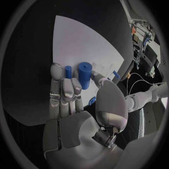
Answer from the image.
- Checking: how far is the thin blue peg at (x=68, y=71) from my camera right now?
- 9.4 cm
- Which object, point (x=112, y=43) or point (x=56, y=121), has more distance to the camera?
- Point (x=112, y=43)
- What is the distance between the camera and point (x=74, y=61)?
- 10.3 cm
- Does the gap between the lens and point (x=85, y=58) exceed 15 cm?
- No
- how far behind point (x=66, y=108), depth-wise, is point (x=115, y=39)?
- 3.0 cm
